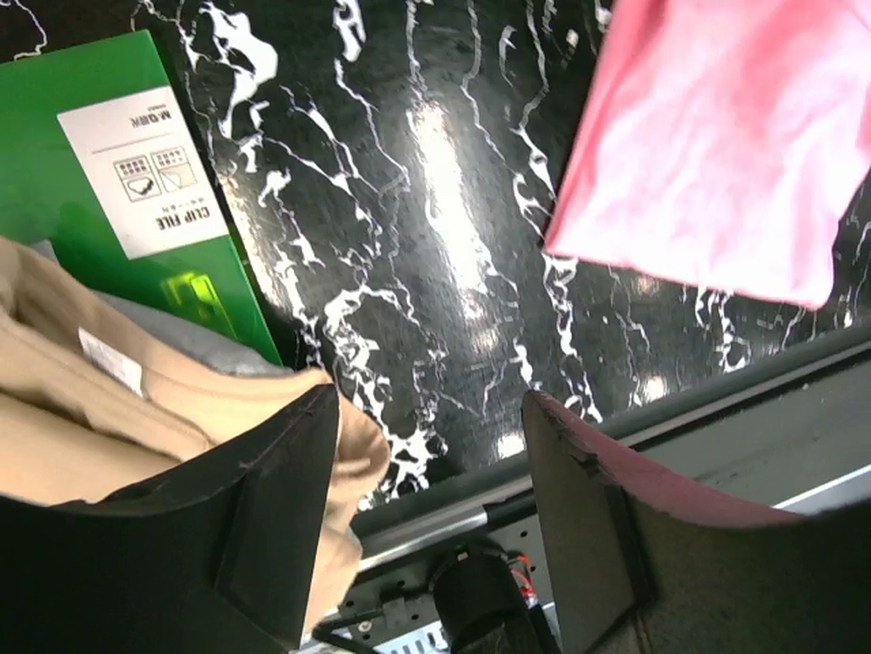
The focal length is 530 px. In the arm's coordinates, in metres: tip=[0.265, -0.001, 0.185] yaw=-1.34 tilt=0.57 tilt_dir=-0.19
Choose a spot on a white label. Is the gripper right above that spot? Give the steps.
White label: at (131, 143)
Spot straight below the gripper: (358, 264)
Gap right in the picture ≈ -0.106 m
Gap up in the picture ≈ 0.066 m
Picture right, in the arm's axes = (cos(yaw), sin(yaw)) = (cos(-1.34), sin(-1.34)) = (0.229, -0.973)
Picture up, in the arm's axes = (-sin(yaw), cos(yaw)) = (0.973, 0.229)
Move = gap right · picture right + gap up · picture up = -0.106 · (0.229, -0.973) + 0.066 · (0.973, 0.229) = (0.040, 0.118) m
Goal = tip + move = (0.265, -0.001) + (0.040, 0.118) = (0.305, 0.117) m
Length of the move = √(0.040² + 0.118²) = 0.125 m
Lined up (within 0.02 m)? 0.125 ≥ 0.02, so no
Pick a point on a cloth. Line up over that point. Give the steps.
Cloth: at (721, 160)
Spot straight below the gripper: (358, 264)
Gap right in the picture ≈ 0.226 m
Gap up in the picture ≈ 0.060 m
Picture right, in the arm's axes = (cos(yaw), sin(yaw)) = (cos(-1.34), sin(-1.34)) = (0.229, -0.973)
Picture up, in the arm's axes = (-sin(yaw), cos(yaw)) = (0.973, 0.229)
Move = gap right · picture right + gap up · picture up = 0.226 · (0.229, -0.973) + 0.060 · (0.973, 0.229) = (0.110, -0.206) m
Goal = tip + move = (0.265, -0.001) + (0.110, -0.206) = (0.375, -0.207) m
Length of the move = √(0.110² + (-0.206)²) = 0.234 m
Lined up to begin with (within 0.02 m)? 0.234 ≥ 0.02, so no
